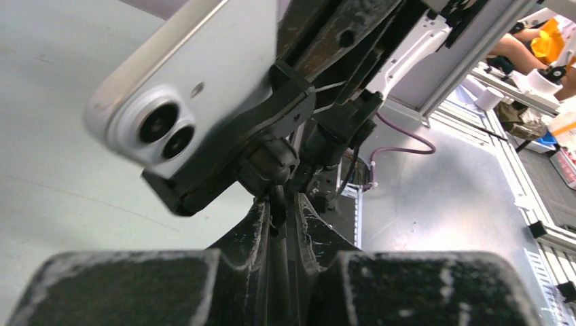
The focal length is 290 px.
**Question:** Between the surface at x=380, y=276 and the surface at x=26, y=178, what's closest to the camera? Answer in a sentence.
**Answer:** The surface at x=380, y=276 is nearer.

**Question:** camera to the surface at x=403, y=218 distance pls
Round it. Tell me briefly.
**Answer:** Roughly 48 centimeters from the viewpoint.

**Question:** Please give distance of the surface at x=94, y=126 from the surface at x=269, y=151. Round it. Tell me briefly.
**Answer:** About 6 centimeters apart.

